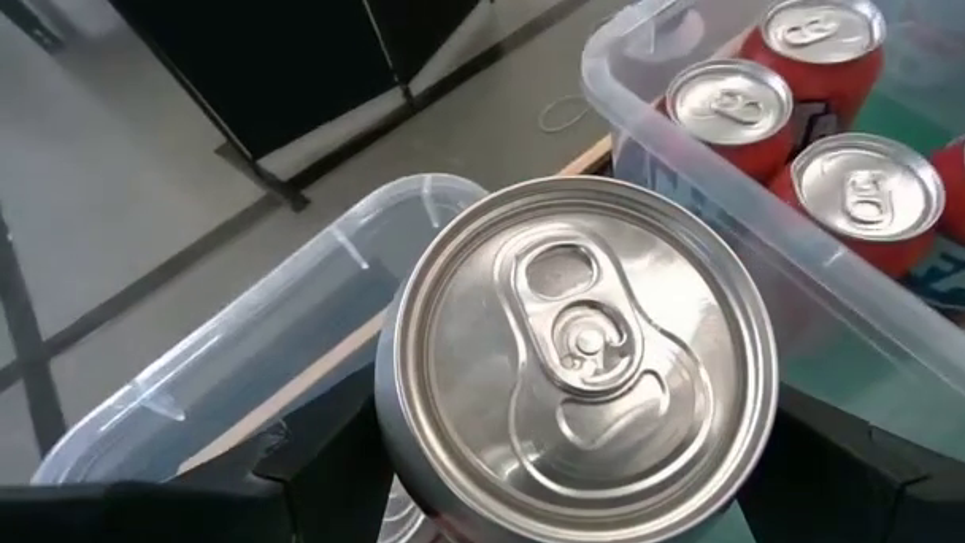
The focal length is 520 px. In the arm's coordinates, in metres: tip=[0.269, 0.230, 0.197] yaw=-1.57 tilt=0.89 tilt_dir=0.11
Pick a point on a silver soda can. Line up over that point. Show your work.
Silver soda can: at (581, 340)
Spot straight below the gripper: (559, 380)
Error right in the picture ≈ 0.005 m
Error up in the picture ≈ -0.005 m, ignoring height (the point only appears above the landing spot because of the viewpoint)
Picture right, in the arm's axes = (cos(yaw), sin(yaw)) = (cos(-1.57), sin(-1.57)) = (0.001, -1.000)
Picture up, in the arm's axes = (-sin(yaw), cos(yaw)) = (1.000, 0.001)
Move = error right · picture right + error up · picture up = 0.005 · (0.001, -1.000) + (-0.005) · (1.000, 0.001) = (-0.005, -0.005) m
New position = tip + move = (0.269, 0.230) + (-0.005, -0.005) = (0.264, 0.225) m
Length of the move = √((-0.005)² + (-0.005)²) = 0.007 m
Already lined up (within 0.02 m)? 0.007 < 0.02, so yes
